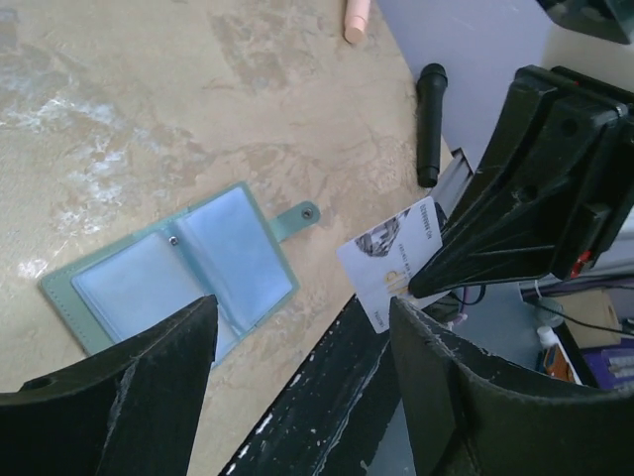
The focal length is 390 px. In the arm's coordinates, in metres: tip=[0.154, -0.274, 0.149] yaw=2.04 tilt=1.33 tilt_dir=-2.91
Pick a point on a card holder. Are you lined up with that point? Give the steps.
Card holder: at (178, 273)
Where the gripper would land if it went straight down: (154, 341)
Offset right in the image ≈ 0.006 m
Offset up in the image ≈ 0.045 m
Image right, in the arm's axes = (cos(yaw), sin(yaw)) = (cos(2.04), sin(2.04)) = (-0.452, 0.892)
Image up, in the arm's axes = (-sin(yaw), cos(yaw)) = (-0.892, -0.452)
Move = offset right · image right + offset up · image up = 0.006 · (-0.452, 0.892) + 0.045 · (-0.892, -0.452) = (-0.043, -0.015) m
Goal = tip + move = (0.154, -0.274) + (-0.043, -0.015) = (0.111, -0.289) m
Length of the move = √((-0.043)² + (-0.015)²) = 0.046 m
Lined up (within 0.02 m)? 0.046 ≥ 0.02, so no
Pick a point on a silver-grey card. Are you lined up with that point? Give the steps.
Silver-grey card: at (391, 263)
Where the gripper would land if it went straight down: (154, 341)
Offset right in the image ≈ 0.060 m
Offset up in the image ≈ 0.032 m
Image right, in the arm's axes = (cos(yaw), sin(yaw)) = (cos(2.04), sin(2.04)) = (-0.452, 0.892)
Image up, in the arm's axes = (-sin(yaw), cos(yaw)) = (-0.892, -0.452)
Move = offset right · image right + offset up · image up = 0.060 · (-0.452, 0.892) + 0.032 · (-0.892, -0.452) = (-0.056, 0.039) m
Goal = tip + move = (0.154, -0.274) + (-0.056, 0.039) = (0.098, -0.235) m
Length of the move = √((-0.056)² + 0.039²) = 0.068 m
Lined up (within 0.02 m)? 0.068 ≥ 0.02, so no
